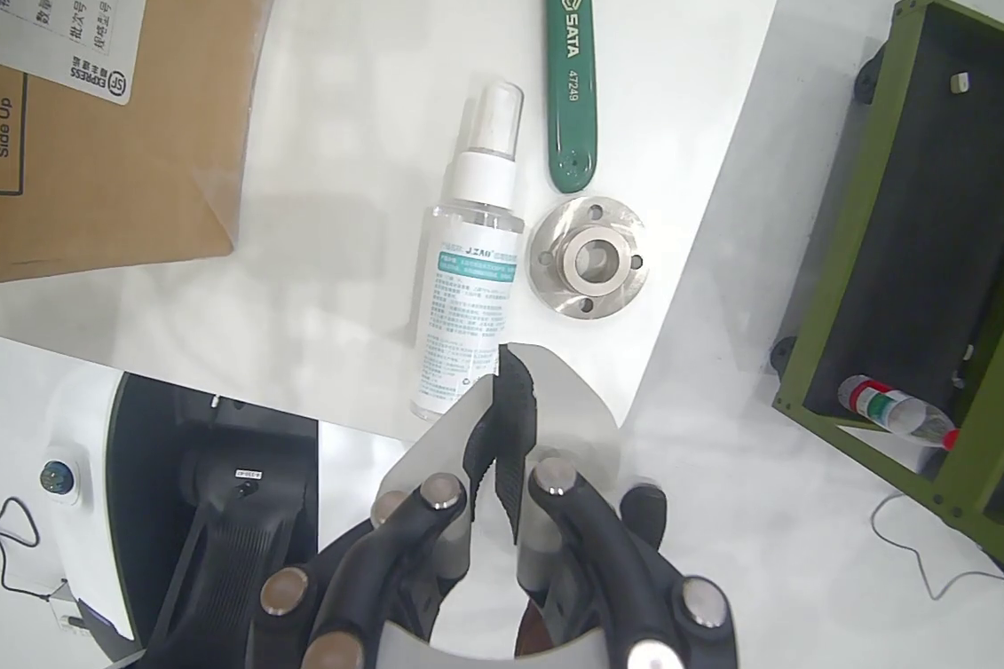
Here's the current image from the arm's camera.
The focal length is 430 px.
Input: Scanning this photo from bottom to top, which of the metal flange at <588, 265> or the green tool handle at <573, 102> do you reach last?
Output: The green tool handle.
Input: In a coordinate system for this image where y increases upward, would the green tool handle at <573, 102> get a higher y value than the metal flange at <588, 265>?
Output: Yes.
